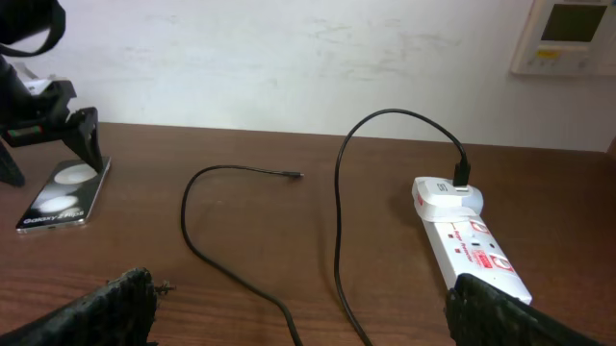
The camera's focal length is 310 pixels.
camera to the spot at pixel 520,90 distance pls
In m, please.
Around 0.562 m

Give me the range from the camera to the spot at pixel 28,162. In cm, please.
Around 48.9 cm

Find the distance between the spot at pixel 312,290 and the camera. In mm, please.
Around 300 mm

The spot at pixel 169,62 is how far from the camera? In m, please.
Around 0.571 m

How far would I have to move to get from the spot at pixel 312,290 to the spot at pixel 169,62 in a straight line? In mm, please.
Around 489 mm

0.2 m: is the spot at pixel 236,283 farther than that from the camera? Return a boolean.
True

